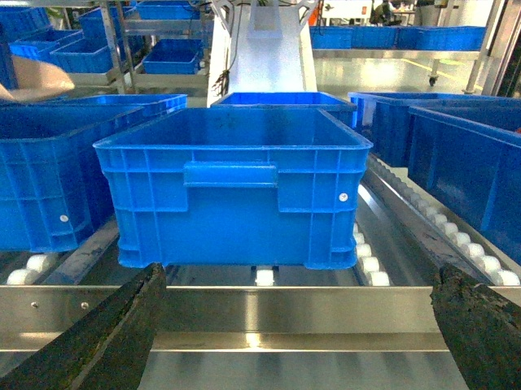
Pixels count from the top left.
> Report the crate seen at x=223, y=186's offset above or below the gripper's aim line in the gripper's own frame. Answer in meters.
Down 0.097 metres
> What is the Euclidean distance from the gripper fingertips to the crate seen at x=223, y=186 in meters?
Roughly 0.269 metres
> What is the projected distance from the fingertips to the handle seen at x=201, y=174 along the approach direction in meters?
Roughly 0.248 metres
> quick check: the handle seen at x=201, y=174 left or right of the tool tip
Left
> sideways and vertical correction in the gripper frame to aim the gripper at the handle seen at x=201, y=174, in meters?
Left 0.084 metres, down 0.084 metres
